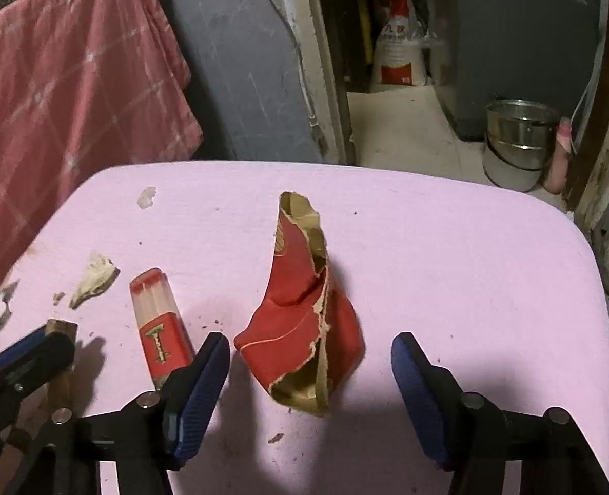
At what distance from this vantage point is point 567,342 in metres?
0.097

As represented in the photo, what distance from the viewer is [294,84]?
573 millimetres

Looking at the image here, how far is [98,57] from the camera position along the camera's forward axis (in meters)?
0.312

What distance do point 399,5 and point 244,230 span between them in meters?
1.430

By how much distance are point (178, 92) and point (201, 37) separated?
0.142 m

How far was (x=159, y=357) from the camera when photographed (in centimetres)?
12.6

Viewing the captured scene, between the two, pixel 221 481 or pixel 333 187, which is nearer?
pixel 221 481

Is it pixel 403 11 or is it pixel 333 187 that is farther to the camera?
pixel 403 11

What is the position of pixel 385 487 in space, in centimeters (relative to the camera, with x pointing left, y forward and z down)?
(-2.8, 8.4, 8.4)

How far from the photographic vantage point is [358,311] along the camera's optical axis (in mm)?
133

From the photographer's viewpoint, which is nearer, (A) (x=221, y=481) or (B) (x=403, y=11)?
(A) (x=221, y=481)

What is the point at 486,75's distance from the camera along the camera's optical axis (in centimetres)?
73.1

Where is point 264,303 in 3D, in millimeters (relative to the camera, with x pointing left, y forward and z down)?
(17, 135, 24)

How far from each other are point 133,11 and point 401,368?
1.890ft

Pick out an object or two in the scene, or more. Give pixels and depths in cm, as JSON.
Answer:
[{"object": "torn red packet", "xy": [303, 323], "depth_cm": 10.6}, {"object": "pink counter", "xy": [463, 272], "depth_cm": 13.3}]

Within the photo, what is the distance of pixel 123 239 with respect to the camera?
0.651 ft

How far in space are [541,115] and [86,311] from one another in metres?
0.969

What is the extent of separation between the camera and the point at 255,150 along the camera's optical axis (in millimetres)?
727
